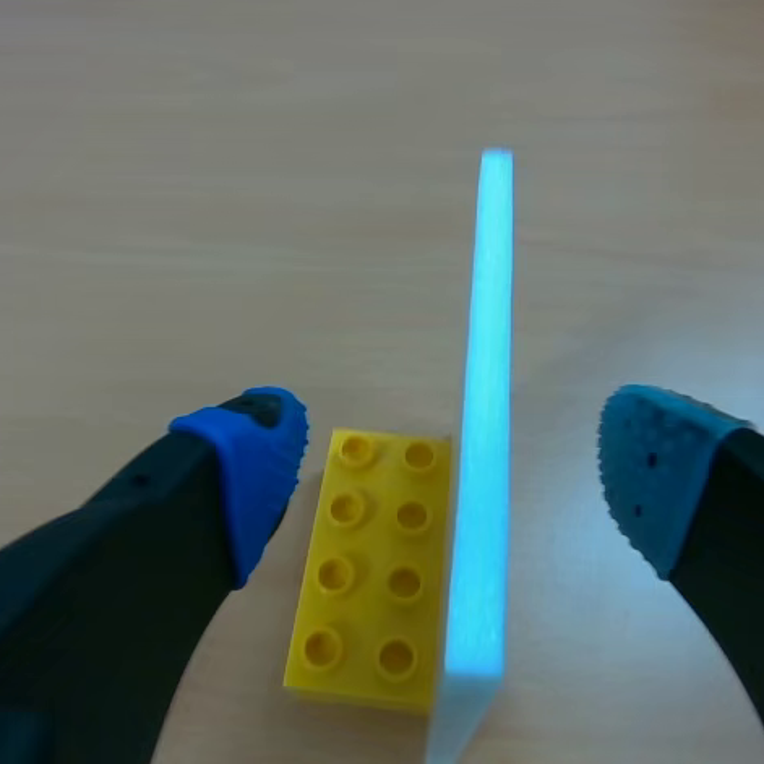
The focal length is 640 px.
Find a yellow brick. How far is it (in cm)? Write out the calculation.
Pixel: (362, 649)
Endpoints: (357, 703), (387, 435)
Span in pixels = √((387 - 357)² + (703 - 435)²) = 270 px
Actual span ≈ 6.5 cm
Distance from the camera = focal length × actual span / span in pixels = 640 × 6.5 / 270 = 15.4 cm
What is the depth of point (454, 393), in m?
0.204
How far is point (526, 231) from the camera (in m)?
0.246
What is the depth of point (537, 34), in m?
0.326
